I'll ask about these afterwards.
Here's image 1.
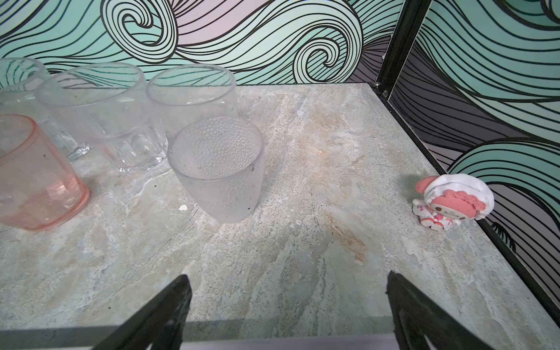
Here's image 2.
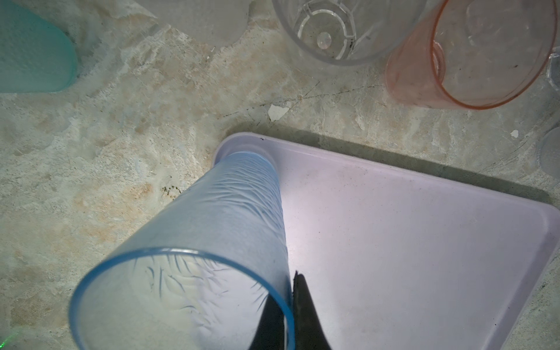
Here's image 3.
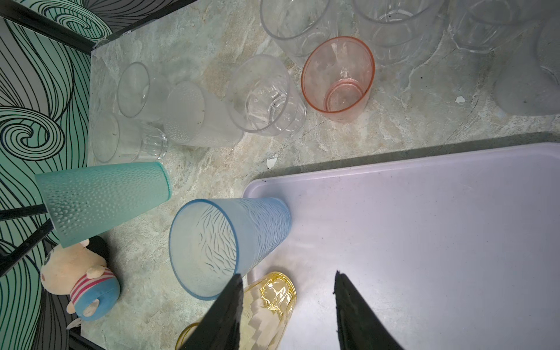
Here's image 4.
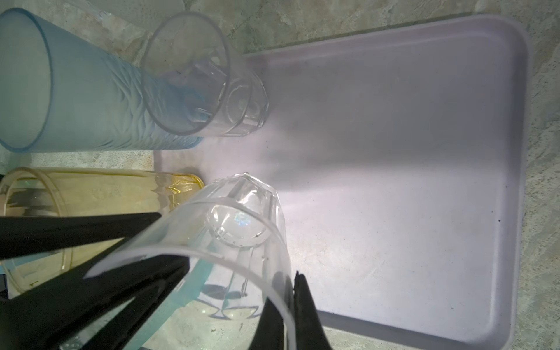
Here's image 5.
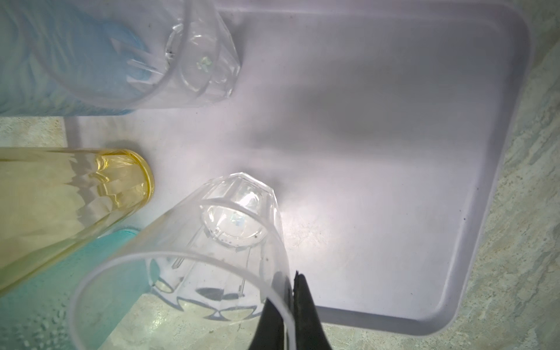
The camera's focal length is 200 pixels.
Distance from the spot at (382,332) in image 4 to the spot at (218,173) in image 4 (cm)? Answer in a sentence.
The direct distance between the spot at (218,173) in image 4 and the spot at (382,332) in image 4 works out to 23.8 centimetres.
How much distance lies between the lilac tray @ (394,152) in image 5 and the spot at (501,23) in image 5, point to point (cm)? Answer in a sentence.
The real-world distance between the lilac tray @ (394,152) in image 5 and the spot at (501,23) in image 5 is approximately 11.1 centimetres.
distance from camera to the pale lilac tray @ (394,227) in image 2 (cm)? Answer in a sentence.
The distance between the lens and the pale lilac tray @ (394,227) in image 2 is 22.0 centimetres.
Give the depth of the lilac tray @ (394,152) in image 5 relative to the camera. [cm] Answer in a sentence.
By my estimate, the lilac tray @ (394,152) in image 5 is 16.9 centimetres from the camera.
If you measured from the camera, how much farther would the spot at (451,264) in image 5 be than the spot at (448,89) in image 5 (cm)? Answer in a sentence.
Taking the spot at (448,89) in image 5 as the reference, the spot at (451,264) in image 5 is farther away by 2.8 centimetres.
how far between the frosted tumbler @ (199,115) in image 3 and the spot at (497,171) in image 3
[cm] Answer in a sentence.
The 3D distance between the frosted tumbler @ (199,115) in image 3 and the spot at (497,171) in image 3 comes to 33.4 centimetres.
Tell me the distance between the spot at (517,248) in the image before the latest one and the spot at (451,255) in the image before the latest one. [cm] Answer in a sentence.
The spot at (451,255) in the image before the latest one lies at a distance from the spot at (517,248) in the image before the latest one of about 4.4 centimetres.
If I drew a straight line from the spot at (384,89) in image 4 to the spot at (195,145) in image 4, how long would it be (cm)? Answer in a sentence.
The direct distance between the spot at (384,89) in image 4 and the spot at (195,145) in image 4 works out to 22.2 centimetres.
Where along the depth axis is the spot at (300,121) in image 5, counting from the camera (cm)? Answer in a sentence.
The depth of the spot at (300,121) in image 5 is 17.1 centimetres.
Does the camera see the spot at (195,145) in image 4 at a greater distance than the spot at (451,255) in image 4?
Yes.
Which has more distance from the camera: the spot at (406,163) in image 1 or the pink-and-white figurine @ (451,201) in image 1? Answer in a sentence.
As for the pink-and-white figurine @ (451,201) in image 1 and the spot at (406,163) in image 1, the farther away is the spot at (406,163) in image 1.
